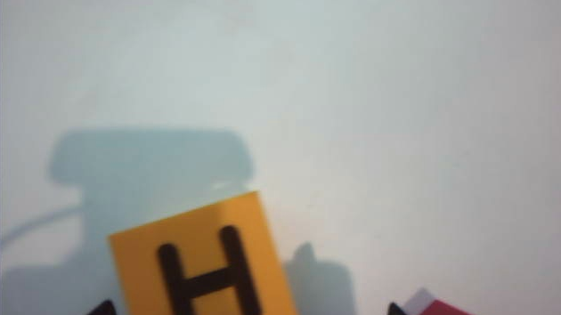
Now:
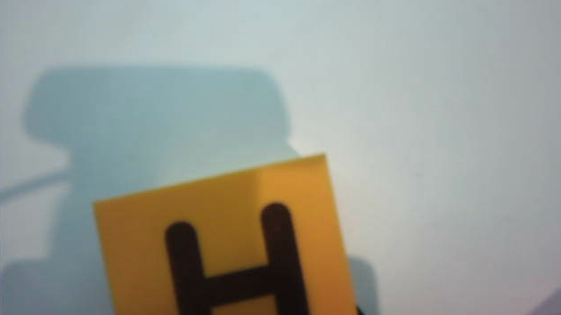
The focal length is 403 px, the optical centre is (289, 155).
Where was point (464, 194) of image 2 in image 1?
[346, 219]
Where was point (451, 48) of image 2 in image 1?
[330, 113]
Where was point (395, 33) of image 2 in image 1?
[290, 104]
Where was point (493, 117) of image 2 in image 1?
[364, 162]
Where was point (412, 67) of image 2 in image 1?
[304, 128]
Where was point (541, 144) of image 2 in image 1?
[400, 179]
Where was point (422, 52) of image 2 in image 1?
[310, 117]
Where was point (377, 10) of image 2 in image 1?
[276, 88]
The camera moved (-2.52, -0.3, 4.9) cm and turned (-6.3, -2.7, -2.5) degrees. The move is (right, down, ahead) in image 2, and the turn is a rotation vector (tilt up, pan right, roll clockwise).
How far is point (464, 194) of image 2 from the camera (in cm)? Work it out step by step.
Same point in image 1: (346, 219)
Lens distortion: small
Without the rotation = (346, 219) rotated by (6.3, 2.7, 2.5) degrees = (363, 177)
Disparity in x = 363 − 464 = -101 px
Pixels from centre = 363 − 289 = 74 px
Depth = (focal length × move right − pixels from centre × move ahead) / disparity = (403 × (-2.52) − 74 × 4.9) / (-101) = (-1015.56 − 362.6) / (-101) = -1378.16 / (-101) = 13.6 cm
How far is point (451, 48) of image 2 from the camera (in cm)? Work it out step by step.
Same point in image 1: (330, 113)
Lens distortion: small
Without the rotation = (330, 113) rotated by (6.3, 2.7, 2.5) degrees = (353, 69)
Disparity in x = 353 − 451 = -98 px
Pixels from centre = 353 − 289 = 64 px
Depth = (focal length × move right − pixels from centre × move ahead) / disparity = (403 × (-2.52) − 64 × 4.9) / (-98) = (-1015.56 − 313.6) / (-98) = -1329.16 / (-98) = 13.6 cm
